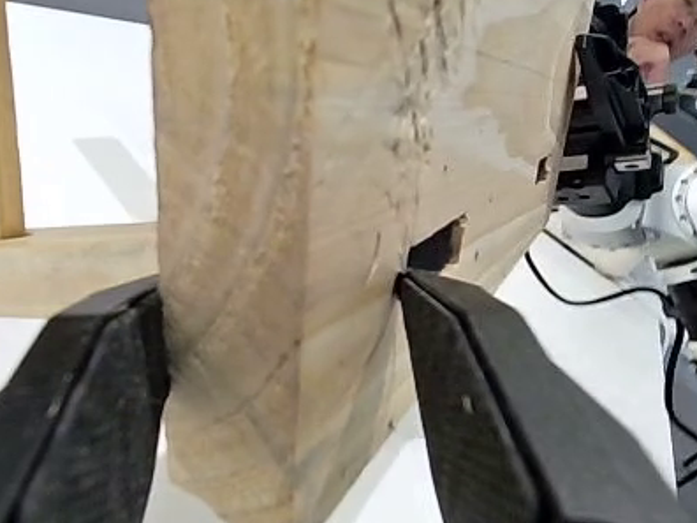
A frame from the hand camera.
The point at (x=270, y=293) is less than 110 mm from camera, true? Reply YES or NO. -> YES
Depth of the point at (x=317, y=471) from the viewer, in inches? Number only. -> 3.8
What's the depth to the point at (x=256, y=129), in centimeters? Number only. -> 7.1
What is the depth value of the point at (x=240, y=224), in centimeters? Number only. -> 7.5
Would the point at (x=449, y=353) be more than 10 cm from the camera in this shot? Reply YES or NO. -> NO
